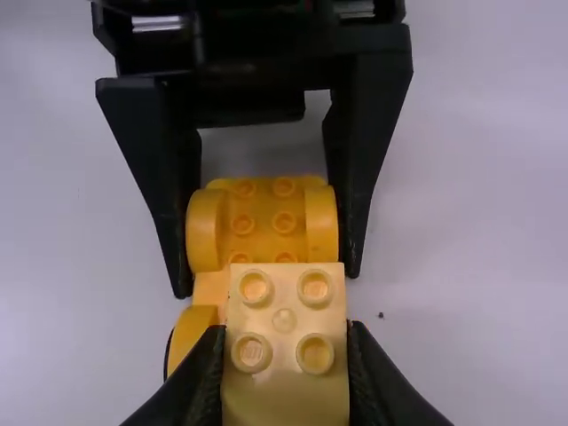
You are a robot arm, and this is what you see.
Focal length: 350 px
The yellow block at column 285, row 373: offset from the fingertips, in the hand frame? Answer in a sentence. The move is 1 mm to the left, 1 mm down and 9 mm back.
